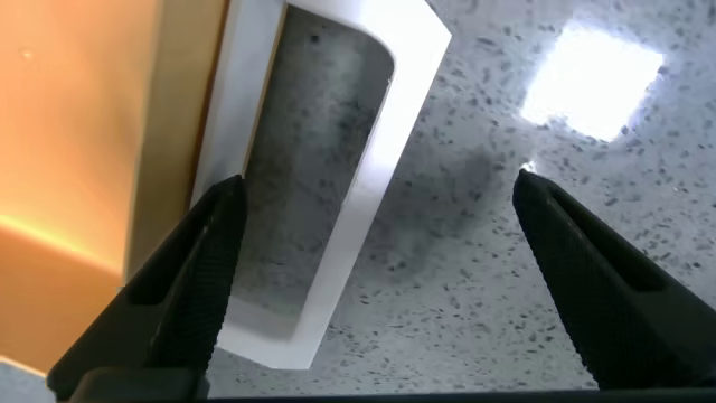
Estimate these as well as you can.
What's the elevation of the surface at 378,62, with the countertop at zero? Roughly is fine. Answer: 0 centimetres
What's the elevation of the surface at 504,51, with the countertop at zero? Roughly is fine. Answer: 0 centimetres
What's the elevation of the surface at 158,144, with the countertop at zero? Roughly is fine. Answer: 5 centimetres
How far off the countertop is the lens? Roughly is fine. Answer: 15 centimetres
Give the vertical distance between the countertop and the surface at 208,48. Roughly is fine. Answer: 4 centimetres
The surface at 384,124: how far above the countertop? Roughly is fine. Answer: 3 centimetres
